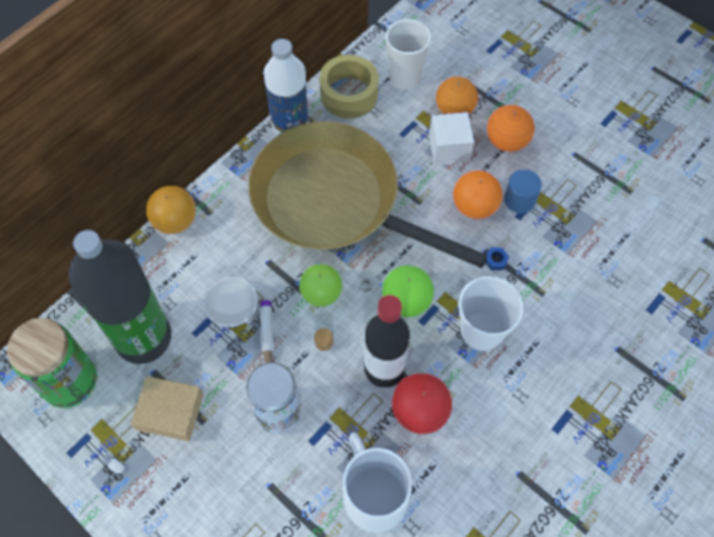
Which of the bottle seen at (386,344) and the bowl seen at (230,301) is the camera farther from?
bowl

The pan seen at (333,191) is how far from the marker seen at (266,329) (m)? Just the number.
0.27

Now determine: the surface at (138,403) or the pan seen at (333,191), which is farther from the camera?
pan seen at (333,191)

